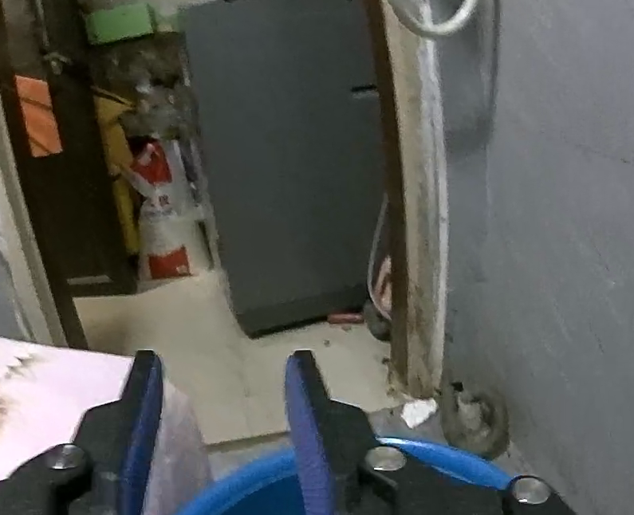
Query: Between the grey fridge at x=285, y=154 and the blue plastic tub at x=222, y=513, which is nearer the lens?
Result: The blue plastic tub.
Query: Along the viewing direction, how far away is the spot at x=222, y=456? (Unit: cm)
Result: 91.4 centimeters.
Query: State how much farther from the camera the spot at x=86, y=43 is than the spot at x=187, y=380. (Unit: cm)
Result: 28.4 centimeters.
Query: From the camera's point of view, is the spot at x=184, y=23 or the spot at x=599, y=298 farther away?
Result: The spot at x=184, y=23.
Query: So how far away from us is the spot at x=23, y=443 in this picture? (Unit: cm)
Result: 26.9 centimeters.
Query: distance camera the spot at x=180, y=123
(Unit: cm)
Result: 157.0 centimeters.
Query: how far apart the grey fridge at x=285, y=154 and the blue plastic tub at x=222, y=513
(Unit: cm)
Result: 88.7 centimeters.
